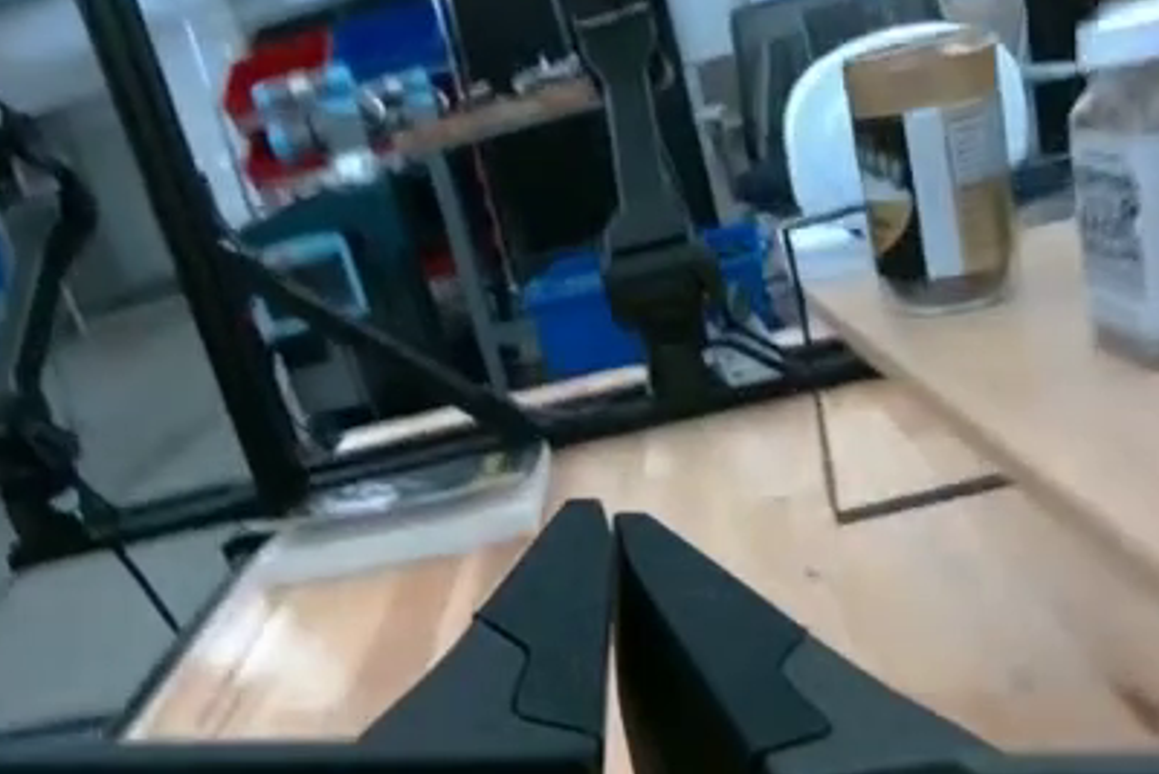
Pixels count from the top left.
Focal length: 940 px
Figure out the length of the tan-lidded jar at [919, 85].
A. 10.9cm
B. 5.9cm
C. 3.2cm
A.
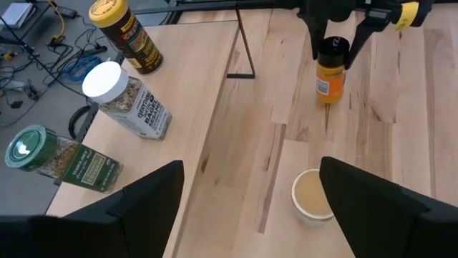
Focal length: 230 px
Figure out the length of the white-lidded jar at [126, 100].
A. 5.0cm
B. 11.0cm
B.
